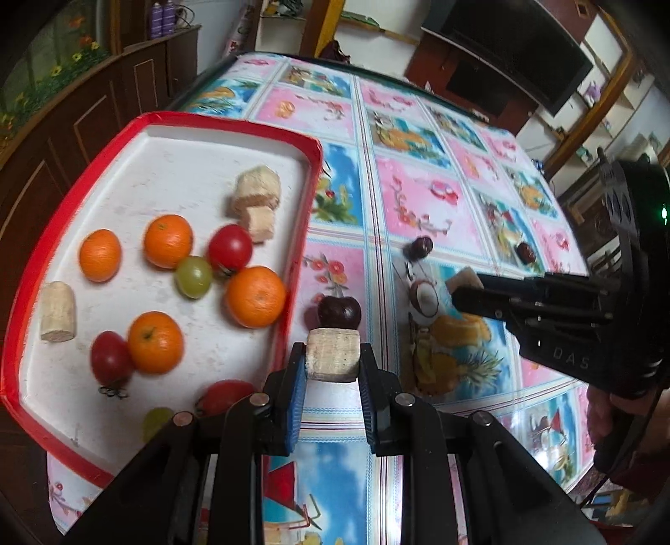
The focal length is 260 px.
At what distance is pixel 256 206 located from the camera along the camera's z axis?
0.547 ft

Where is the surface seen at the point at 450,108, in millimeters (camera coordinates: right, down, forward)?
(293, -435, 483)

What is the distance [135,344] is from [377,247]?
18.5 centimetres

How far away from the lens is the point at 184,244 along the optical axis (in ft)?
0.456

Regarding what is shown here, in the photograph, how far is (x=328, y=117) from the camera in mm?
294

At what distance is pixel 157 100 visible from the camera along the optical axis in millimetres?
806

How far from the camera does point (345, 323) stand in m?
0.153

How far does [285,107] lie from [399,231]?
0.750ft

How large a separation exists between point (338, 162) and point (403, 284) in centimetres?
14.4

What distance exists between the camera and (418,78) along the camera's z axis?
3.675ft

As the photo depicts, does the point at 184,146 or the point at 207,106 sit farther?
the point at 207,106

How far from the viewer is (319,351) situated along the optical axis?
108mm

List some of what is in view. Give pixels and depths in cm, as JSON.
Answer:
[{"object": "red tray", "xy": [302, 234], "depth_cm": 16.7}, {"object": "pale sugarcane chunk", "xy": [333, 355], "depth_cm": 10.7}]

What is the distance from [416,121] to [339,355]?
0.430 meters

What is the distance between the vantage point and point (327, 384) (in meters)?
0.152

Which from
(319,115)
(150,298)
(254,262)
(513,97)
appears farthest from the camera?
(513,97)

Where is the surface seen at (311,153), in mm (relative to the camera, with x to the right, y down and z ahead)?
(-20, -121, 218)

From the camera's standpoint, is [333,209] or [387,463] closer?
[387,463]
